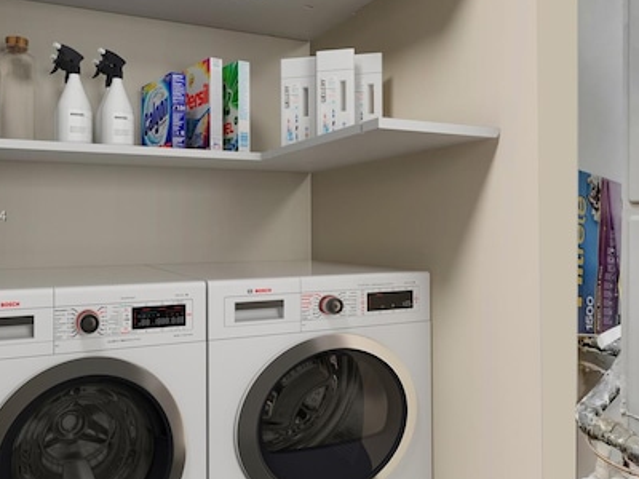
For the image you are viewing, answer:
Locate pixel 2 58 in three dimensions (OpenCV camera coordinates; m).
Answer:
(-1.02, -0.58, 1.85)

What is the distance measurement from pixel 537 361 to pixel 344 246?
0.96 metres

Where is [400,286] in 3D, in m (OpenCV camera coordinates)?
(0.23, 0.13, 1.67)

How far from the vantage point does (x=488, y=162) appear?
149 cm

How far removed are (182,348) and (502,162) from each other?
35.6 inches

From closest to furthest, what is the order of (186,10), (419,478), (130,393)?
(130,393)
(419,478)
(186,10)

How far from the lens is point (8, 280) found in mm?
1553

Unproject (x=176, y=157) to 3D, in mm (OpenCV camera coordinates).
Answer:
(-443, -255, 1802)

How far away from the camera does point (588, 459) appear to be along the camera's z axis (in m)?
2.35

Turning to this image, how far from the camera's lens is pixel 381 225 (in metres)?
1.98

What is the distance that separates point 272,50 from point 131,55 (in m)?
0.55

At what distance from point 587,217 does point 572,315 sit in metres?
1.24

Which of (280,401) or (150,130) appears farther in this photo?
(150,130)

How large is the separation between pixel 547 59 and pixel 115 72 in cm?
127

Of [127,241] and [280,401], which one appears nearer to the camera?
[280,401]

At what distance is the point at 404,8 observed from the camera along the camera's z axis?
181cm

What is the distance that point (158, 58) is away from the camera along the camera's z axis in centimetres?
212

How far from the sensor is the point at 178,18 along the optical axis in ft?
6.90

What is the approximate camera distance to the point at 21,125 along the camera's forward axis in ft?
6.11

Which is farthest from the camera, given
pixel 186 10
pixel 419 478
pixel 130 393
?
pixel 186 10

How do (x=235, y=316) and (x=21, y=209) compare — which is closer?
(x=235, y=316)

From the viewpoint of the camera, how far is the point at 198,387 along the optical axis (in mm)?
1450

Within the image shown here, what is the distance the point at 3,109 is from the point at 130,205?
504mm
